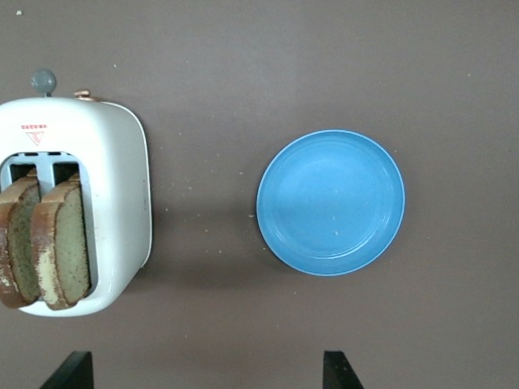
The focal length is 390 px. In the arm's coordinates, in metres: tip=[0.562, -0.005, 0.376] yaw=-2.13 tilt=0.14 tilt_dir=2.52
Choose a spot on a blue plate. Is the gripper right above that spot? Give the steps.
Blue plate: pixel (330, 192)
Spot straight below the gripper: (228, 192)
Error right in the image ≈ 0.138 m
Error up in the image ≈ -0.002 m
Image right, in the arm's axes = (cos(yaw), sin(yaw)) = (cos(-2.13), sin(-2.13)) = (-0.531, -0.848)
Image up, in the arm's axes = (-sin(yaw), cos(yaw)) = (0.848, -0.531)
Move = error right × image right + error up × image up = 0.138 × (-0.531, -0.848) + (-0.002) × (0.848, -0.531) = (-0.075, -0.116) m
Goal = tip + move = (0.562, -0.005) + (-0.075, -0.116) = (0.487, -0.121) m
Distance to move = √((-0.075)² + (-0.116)²) = 0.138 m
Lined up (within 0.02 m)? 0.138 ≥ 0.02, so no
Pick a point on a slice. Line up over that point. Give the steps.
Slice: pixel (7, 218)
Spot straight below the gripper: (228, 192)
Error right in the image ≈ -0.177 m
Error up in the image ≈ 0.023 m (measured parallel to the ground, though from here the point appears below the landing spot)
Image right, in the arm's axes = (cos(yaw), sin(yaw)) = (cos(-2.13), sin(-2.13)) = (-0.531, -0.848)
Image up, in the arm's axes = (-sin(yaw), cos(yaw)) = (0.848, -0.531)
Move = error right × image right + error up × image up = -0.177 × (-0.531, -0.848) + 0.023 × (0.848, -0.531) = (0.113, 0.138) m
Goal = tip + move = (0.562, -0.005) + (0.113, 0.138) = (0.675, 0.133) m
Distance to move = √(0.113² + 0.138²) = 0.178 m
Lined up before the move (within 0.02 m)? 0.178 ≥ 0.02, so no
